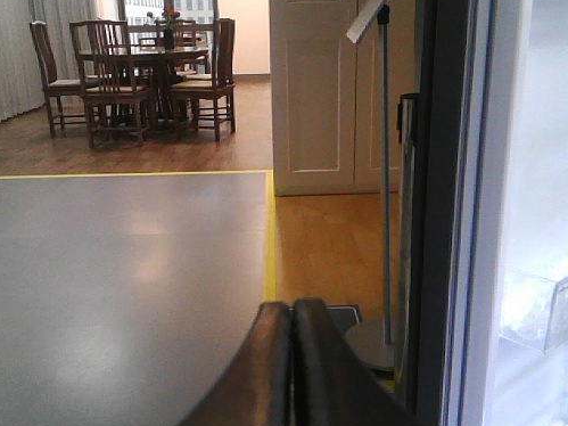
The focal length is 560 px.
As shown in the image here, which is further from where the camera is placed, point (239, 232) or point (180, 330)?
point (239, 232)

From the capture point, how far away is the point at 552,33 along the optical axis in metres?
0.59

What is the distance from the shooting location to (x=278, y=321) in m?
0.10

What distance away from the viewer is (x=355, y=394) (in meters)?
0.08

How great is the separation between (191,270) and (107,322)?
0.49m

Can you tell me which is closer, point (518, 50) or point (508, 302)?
point (518, 50)

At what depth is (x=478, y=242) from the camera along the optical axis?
593 mm

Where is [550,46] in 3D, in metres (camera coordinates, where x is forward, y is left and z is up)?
(0.590, -0.281, 0.176)

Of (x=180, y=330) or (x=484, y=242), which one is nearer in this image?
(x=484, y=242)

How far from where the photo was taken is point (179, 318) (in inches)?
81.43

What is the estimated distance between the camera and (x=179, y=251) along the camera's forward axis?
2.66 meters

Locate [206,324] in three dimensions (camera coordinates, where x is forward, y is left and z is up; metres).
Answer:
(2.024, 0.276, -0.395)

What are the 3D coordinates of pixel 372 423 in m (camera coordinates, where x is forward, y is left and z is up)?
(0.074, -0.011, -0.027)

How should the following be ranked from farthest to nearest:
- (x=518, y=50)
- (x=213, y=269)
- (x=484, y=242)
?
(x=213, y=269), (x=484, y=242), (x=518, y=50)

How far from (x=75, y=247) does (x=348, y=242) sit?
1.32 metres

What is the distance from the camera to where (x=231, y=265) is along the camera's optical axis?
248.7cm

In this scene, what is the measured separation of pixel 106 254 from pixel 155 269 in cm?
32.3

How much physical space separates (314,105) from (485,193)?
9.404 ft

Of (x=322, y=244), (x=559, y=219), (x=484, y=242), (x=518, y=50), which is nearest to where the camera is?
(x=518, y=50)

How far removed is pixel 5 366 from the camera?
1832 mm

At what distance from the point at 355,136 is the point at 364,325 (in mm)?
1730

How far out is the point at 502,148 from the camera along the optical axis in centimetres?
55.4

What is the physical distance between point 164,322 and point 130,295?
0.28 meters
